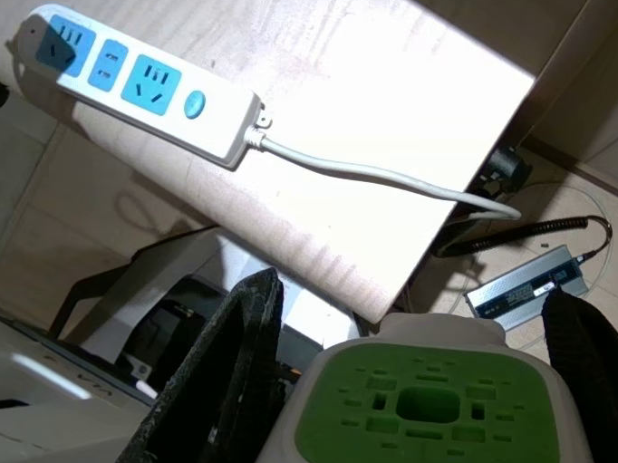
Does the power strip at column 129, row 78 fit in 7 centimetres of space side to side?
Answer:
yes
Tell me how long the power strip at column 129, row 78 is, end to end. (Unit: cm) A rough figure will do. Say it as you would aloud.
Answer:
eighteen centimetres
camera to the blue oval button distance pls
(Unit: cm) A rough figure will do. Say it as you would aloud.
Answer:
forty centimetres
